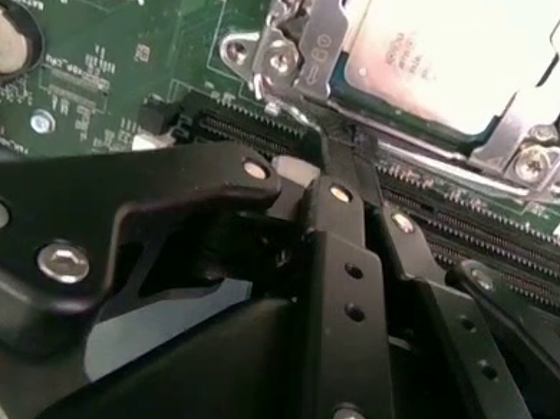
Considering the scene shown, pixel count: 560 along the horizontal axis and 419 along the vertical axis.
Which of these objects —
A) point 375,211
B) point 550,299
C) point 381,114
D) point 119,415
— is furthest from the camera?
point 550,299

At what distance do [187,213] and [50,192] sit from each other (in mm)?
23

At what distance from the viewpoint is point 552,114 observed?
5.28 inches

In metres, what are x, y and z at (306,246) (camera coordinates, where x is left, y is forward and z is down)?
(-0.005, 0.098, 0.006)

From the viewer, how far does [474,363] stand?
3.32 inches

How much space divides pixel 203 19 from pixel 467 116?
0.237 feet

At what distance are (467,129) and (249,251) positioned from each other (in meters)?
0.066

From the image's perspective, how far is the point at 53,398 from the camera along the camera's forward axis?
0.066 metres

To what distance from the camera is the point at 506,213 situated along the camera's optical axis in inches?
6.21

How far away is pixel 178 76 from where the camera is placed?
15.9 centimetres

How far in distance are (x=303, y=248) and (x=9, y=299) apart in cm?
4.8

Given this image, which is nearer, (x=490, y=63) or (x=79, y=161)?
(x=79, y=161)

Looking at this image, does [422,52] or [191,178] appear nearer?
[191,178]

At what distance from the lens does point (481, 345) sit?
0.090 m

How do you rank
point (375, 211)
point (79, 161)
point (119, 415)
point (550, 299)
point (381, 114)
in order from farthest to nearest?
point (550, 299), point (381, 114), point (375, 211), point (79, 161), point (119, 415)

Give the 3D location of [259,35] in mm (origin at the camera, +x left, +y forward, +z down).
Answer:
(5, 145, -45)

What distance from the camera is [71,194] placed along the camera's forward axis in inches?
3.20

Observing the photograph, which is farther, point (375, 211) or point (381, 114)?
point (381, 114)

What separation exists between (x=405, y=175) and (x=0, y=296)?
0.116 m

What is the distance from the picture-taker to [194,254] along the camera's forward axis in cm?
10.7

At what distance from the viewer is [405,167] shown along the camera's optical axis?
156mm

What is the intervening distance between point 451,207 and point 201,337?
4.04 inches

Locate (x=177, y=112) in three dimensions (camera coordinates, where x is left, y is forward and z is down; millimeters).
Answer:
(27, 152, -26)
